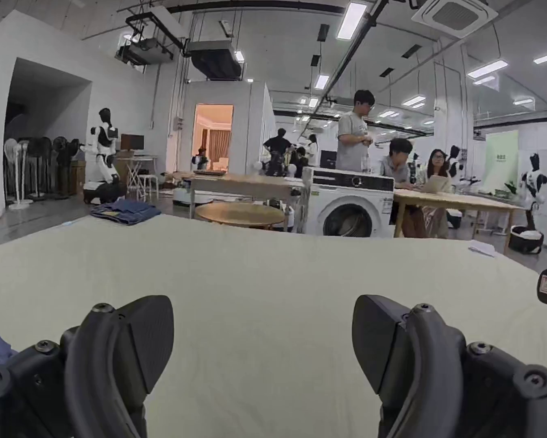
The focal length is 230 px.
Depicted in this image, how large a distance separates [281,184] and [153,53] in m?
5.351

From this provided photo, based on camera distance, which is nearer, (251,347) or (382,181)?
(251,347)

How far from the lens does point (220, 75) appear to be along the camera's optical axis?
17.483 feet

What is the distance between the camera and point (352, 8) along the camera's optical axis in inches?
94.87

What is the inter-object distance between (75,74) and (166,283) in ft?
16.174

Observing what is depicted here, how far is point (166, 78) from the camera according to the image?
496.4 cm

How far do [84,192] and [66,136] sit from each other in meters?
2.043

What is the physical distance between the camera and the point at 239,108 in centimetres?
588.3

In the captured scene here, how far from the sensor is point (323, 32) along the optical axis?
5.428 m

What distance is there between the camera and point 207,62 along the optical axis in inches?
178.66

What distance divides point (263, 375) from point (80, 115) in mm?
5439

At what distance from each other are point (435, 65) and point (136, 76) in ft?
28.346

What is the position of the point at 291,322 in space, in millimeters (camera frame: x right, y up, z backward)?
(37, -201, -426)

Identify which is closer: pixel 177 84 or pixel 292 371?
pixel 292 371

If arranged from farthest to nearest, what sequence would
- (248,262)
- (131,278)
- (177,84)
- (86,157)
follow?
(177,84), (86,157), (248,262), (131,278)

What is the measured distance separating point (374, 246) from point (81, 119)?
17.516 feet

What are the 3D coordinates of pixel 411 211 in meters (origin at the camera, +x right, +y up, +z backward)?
(1.410, 0.048, -2.108)

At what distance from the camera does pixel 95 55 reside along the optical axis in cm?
296.1

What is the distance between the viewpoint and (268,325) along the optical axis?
16.12 inches

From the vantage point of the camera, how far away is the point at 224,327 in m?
0.387

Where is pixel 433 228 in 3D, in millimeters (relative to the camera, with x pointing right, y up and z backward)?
(1741, -154, -2154)

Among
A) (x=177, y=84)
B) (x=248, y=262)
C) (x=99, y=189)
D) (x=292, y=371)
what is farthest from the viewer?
(x=177, y=84)

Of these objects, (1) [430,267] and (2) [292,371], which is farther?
(1) [430,267]
